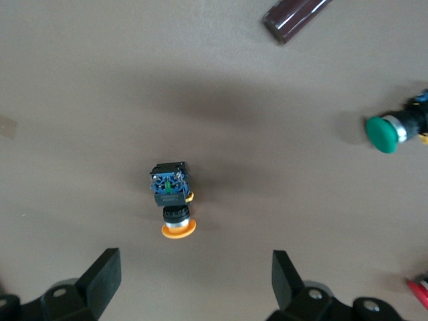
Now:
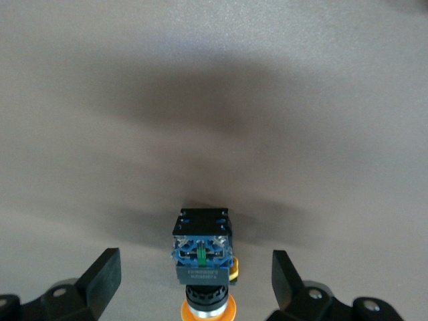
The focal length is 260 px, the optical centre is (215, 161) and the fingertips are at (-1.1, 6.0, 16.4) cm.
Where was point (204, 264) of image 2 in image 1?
[169, 191]
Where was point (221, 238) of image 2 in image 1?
[178, 174]
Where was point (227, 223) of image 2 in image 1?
[182, 167]
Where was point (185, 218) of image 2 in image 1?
[158, 167]
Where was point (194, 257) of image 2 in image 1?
[163, 187]
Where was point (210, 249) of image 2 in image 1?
[172, 182]
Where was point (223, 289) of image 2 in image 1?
[184, 210]
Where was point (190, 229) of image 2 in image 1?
[159, 170]
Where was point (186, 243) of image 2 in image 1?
[158, 179]
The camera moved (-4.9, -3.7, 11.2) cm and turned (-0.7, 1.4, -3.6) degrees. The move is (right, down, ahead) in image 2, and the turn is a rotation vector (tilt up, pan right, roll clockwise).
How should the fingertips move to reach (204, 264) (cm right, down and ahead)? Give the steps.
Same point in image 1: (169, 191)
Lens distortion: small
With the camera's turn undone = (169, 191) rotated by (0.7, -1.4, 3.6) degrees = (161, 185)
Shift in y = 185 - 264 = -79 px
Pixels from centre = 185 - 161 = 24 px
Depth = (focal length * move down - pixels from centre * move ahead) / shift = (260 * (-3.7) - 24 * 11.2) / (-79) = (-962 - 268.8) / (-79) = -1230.8 / (-79) = 15.6 cm
Right of the camera = (x - centre x) * depth / focal length = (204 - 215) * 15.6 / 260 = -0.7 cm
Down from the camera = (y - centre y) * depth / focal length = (264 - 161) * 15.6 / 260 = 6.2 cm
From the fingertips = (right, down, depth) - fingertips = (-0.7, 6.2, 15.6) - (-1.1, 6.0, 16.4) = (0.4, 0.2, -0.8) cm
If I closed now, would that point be between the fingertips? yes
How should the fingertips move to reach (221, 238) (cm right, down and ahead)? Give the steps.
Same point in image 1: (178, 174)
Lens distortion: small
With the camera's turn undone = (178, 174) rotated by (0.7, -1.4, 3.6) degrees = (171, 168)
Shift in y = 168 - 238 = -70 px
Pixels from centre = 168 - 161 = 7 px
Depth = (focal length * move down - pixels from centre * move ahead) / shift = (260 * (-3.7) - 7 * 11.2) / (-70) = (-962 - 78.4) / (-70) = -1040.4 / (-70) = 14.9 cm
Right of the camera = (x - centre x) * depth / focal length = (221 - 215) * 14.9 / 260 = 0.3 cm
Down from the camera = (y - centre y) * depth / focal length = (238 - 161) * 14.9 / 260 = 4.4 cm
From the fingertips = (right, down, depth) - fingertips = (0.3, 4.4, 14.9) - (-1.1, 6.0, 16.4) = (1.4, -1.6, -1.5) cm
If I closed now, would that point be between the fingertips? maybe
